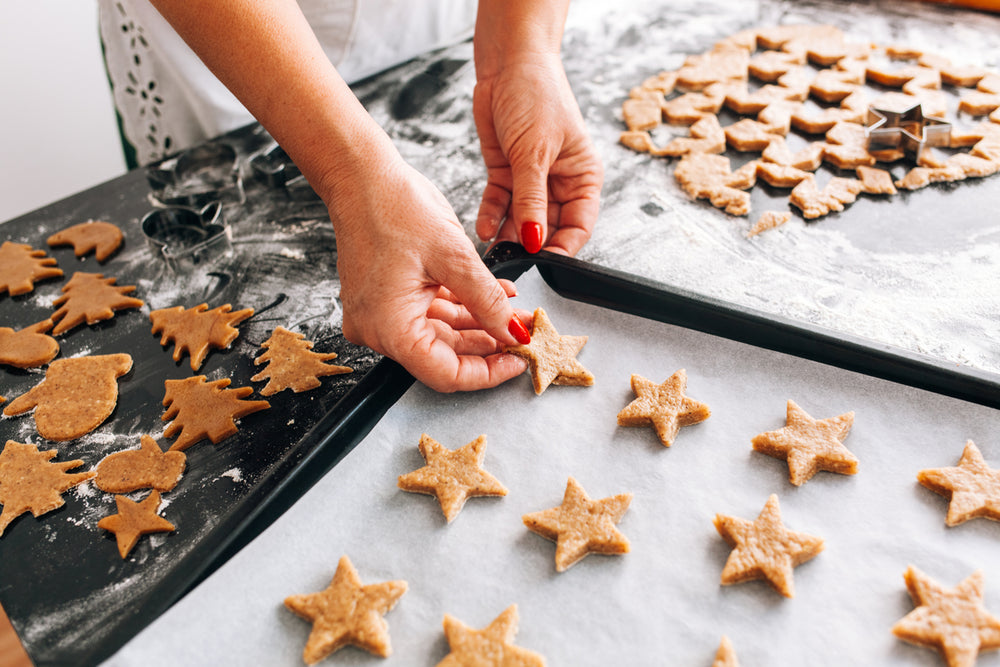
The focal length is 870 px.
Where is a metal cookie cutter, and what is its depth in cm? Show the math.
Position in the image: (187, 235)
Opposite edges: (142, 231), (231, 238)
Size in the image = √((231 − 142)² + (238 − 231)²) = 89 px
Real size ≈ 6.0 cm
Depth = focal length × real size / size in the image = 870 × 6.0 / 89 = 58.7 cm
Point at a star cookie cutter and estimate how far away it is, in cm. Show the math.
Position in the image: (905, 130)
Opposite edges: (865, 127), (950, 132)
Size in the image = √((950 − 865)² + (132 − 127)²) = 85 px
Real size ≈ 6.3 cm
Depth = focal length × real size / size in the image = 870 × 6.3 / 85 = 64.5 cm
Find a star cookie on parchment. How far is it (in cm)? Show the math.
Position in the image: (452, 475)
Opposite edges: (400, 475), (505, 487)
Size in the image = √((505 − 400)² + (487 − 475)²) = 106 px
Real size ≈ 5.4 cm
Depth = focal length × real size / size in the image = 870 × 5.4 / 106 = 44.3 cm
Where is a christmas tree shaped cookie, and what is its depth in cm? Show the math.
Position in the image: (293, 363)
Opposite edges: (253, 360), (352, 369)
Size in the image = √((352 − 253)² + (369 − 360)²) = 99 px
Real size ≈ 5.8 cm
Depth = focal length × real size / size in the image = 870 × 5.8 / 99 = 51.0 cm
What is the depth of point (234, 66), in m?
0.46
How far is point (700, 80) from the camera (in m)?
0.74
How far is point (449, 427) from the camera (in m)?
0.47
